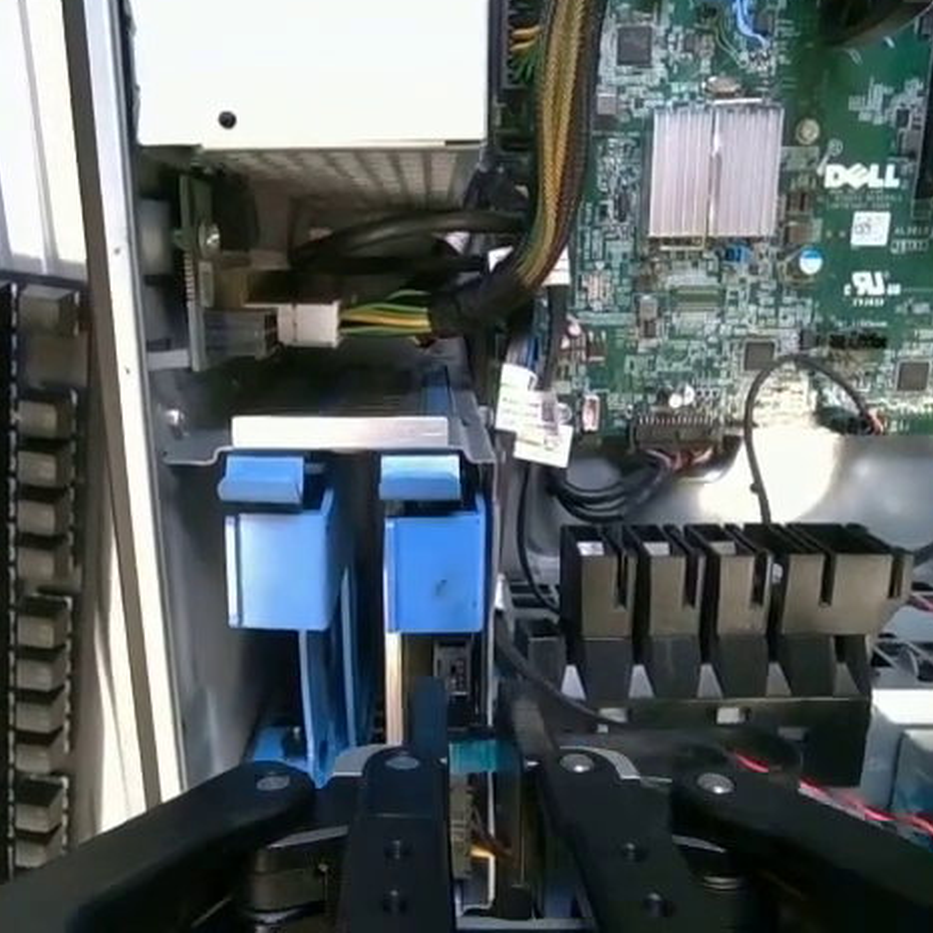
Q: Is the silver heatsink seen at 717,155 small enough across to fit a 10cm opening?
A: Yep.
